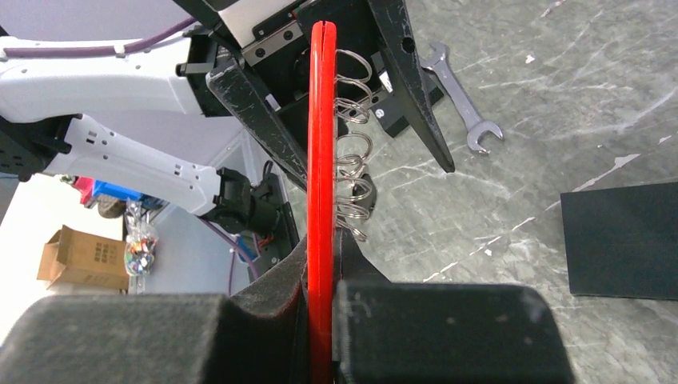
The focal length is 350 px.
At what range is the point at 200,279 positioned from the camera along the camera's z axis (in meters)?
0.726

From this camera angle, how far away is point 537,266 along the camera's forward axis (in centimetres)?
36.4

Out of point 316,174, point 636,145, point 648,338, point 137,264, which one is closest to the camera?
point 316,174

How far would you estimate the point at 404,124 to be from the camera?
530 mm

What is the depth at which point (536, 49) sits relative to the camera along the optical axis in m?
0.449

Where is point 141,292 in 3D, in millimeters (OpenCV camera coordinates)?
(-508, 255, 860)

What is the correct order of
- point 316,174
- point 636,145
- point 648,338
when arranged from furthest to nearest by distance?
1. point 636,145
2. point 648,338
3. point 316,174

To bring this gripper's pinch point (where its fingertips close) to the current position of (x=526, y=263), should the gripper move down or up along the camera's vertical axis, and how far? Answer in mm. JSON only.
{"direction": "down", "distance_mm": 60}

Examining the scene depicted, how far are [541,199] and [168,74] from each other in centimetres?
39.7

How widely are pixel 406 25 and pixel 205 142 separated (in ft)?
2.373

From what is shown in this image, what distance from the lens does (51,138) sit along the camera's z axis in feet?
1.199

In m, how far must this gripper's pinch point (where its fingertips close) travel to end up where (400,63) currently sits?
0.116

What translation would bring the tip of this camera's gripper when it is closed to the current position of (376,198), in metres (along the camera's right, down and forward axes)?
(0.052, -0.007, 0.376)

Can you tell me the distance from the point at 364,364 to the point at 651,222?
38.1 cm

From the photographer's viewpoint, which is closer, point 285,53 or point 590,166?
point 285,53

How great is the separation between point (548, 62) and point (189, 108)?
426mm

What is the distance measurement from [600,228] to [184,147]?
2.623 feet

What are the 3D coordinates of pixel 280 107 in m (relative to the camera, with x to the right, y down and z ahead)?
(-0.045, -0.057, 0.238)

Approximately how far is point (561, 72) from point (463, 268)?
0.267 meters

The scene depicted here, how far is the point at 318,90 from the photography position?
0.092 metres

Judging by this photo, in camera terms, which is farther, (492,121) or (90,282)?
(90,282)

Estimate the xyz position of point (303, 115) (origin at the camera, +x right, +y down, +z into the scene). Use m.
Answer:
(-0.028, -0.050, 0.234)

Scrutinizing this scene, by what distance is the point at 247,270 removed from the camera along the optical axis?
64.1 centimetres

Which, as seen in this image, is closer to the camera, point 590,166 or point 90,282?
point 590,166

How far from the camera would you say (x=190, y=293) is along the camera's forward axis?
73.0cm

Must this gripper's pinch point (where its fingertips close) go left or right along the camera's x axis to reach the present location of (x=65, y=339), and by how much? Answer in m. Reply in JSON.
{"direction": "left", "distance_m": 0.019}

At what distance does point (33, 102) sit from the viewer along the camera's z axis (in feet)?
1.030
